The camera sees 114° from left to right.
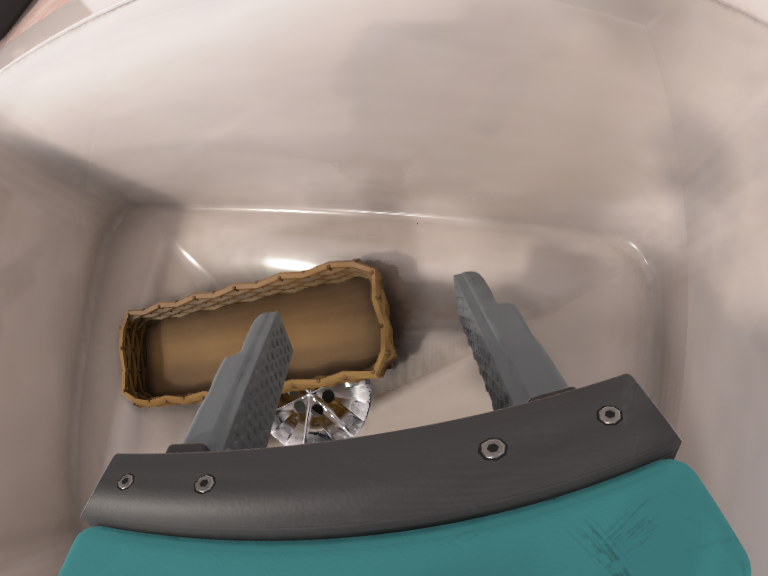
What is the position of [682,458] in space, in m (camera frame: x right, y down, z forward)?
(0.147, 0.084, 0.138)

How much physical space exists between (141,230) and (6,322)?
0.412 ft

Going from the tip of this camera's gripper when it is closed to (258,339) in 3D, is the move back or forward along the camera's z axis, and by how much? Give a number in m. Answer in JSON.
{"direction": "back", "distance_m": 0.021}

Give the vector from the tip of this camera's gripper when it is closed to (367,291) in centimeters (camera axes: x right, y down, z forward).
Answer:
(-0.3, -0.9, 6.2)

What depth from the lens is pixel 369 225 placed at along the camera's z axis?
0.227 metres

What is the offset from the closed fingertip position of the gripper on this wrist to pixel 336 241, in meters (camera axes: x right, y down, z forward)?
(-0.022, -0.038, 0.075)

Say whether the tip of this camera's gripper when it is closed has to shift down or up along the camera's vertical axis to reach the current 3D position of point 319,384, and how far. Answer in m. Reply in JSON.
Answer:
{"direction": "down", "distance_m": 0.036}

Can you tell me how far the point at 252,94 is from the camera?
0.130 meters

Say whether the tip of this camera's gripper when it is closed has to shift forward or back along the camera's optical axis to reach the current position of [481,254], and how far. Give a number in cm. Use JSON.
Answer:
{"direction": "forward", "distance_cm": 6.2}

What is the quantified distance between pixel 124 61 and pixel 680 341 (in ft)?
0.936

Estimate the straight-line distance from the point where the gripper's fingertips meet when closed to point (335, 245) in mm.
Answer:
86

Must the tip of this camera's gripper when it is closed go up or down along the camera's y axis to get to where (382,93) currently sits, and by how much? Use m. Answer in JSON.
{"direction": "up", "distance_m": 0.079}

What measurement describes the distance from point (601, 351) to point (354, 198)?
165mm

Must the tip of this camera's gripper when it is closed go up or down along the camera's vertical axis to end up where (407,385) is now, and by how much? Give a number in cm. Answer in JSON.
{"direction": "down", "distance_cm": 4.2}

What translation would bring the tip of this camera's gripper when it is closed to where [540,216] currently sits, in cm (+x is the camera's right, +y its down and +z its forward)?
(9.3, -5.0, 4.9)

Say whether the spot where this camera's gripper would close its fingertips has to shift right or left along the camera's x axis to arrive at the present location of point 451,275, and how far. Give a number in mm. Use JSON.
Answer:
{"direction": "right", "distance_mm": 43}

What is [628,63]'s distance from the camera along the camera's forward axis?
86 millimetres

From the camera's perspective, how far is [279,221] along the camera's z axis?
23.6 cm

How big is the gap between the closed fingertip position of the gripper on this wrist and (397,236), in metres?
0.083

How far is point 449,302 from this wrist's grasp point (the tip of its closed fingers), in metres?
0.071
